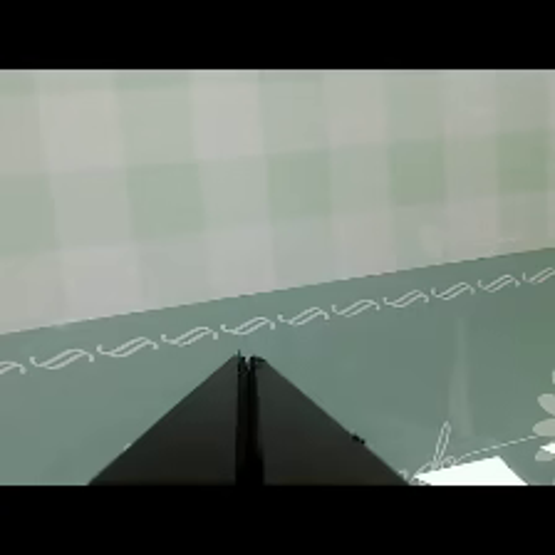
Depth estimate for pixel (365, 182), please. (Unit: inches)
13.9 inches.
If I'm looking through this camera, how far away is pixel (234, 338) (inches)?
Maybe 13.4 inches.
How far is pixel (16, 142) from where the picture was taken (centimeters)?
It's about 29.3 centimeters away.
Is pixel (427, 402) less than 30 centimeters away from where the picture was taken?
No
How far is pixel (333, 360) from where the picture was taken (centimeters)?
The depth is 36.2 centimeters.
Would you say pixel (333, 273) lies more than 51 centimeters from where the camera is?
No
